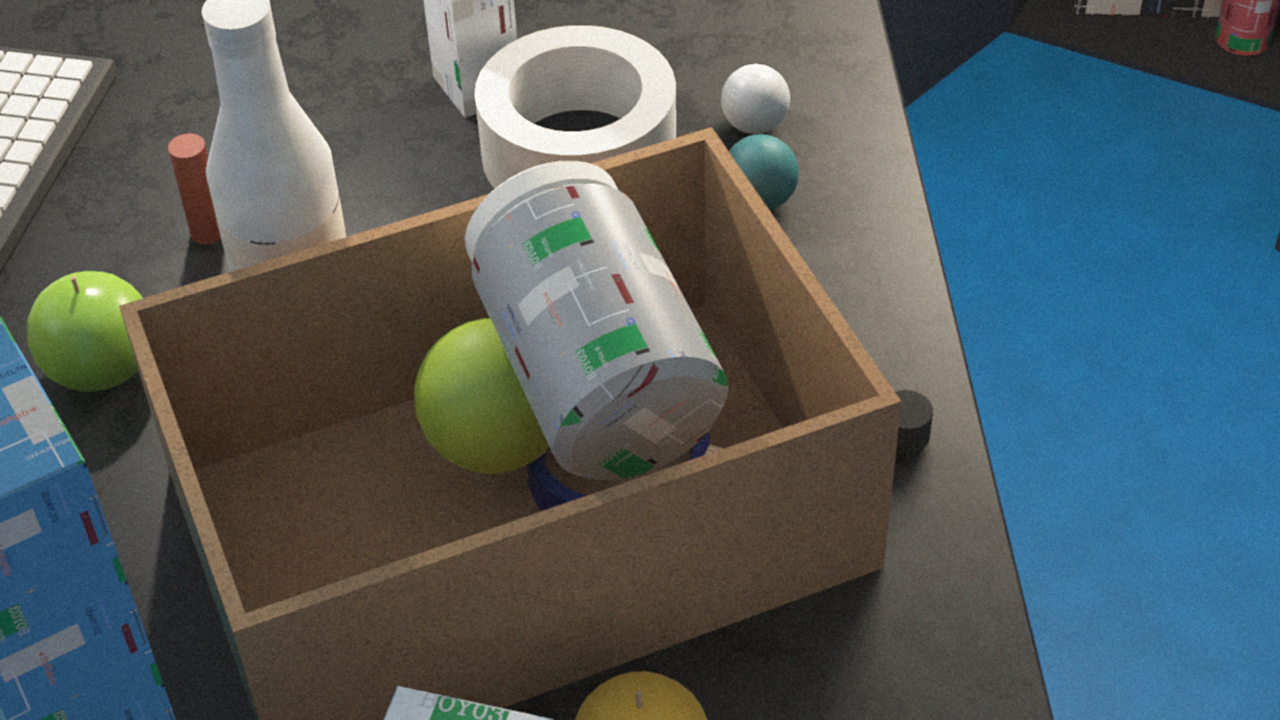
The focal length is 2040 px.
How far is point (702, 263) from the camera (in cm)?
107.0
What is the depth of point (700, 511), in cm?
88.3
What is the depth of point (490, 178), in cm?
116.4
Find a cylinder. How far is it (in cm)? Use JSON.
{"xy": [194, 187], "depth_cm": 110.8}
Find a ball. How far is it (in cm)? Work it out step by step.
Pixel: (755, 99)
Edges: (721, 99), (789, 99)
Apparent size = 789 - 721 = 68 px
Actual size ≈ 3.9 cm
Distance from the camera = focal length · actual size / apparent size = 2040 · 3.9 / 68 = 117.0 cm
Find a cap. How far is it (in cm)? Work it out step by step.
Pixel: (913, 422)
Edges: (913, 391), (914, 452)
Apparent size = √((914 - 913)² + (452 - 391)²) = 61 px
Actual size ≈ 3.1 cm
Distance from the camera = focal length · actual size / apparent size = 2040 · 3.1 / 61 = 103.7 cm
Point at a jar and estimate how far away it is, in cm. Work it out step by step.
Pixel: (593, 322)
Edges: (510, 359), (673, 278)
Apparent size = √((673 - 510)² + (359 - 278)²) = 182 px
Actual size ≈ 8.0 cm
Distance from the camera = focal length · actual size / apparent size = 2040 · 8.0 / 182 = 89.7 cm
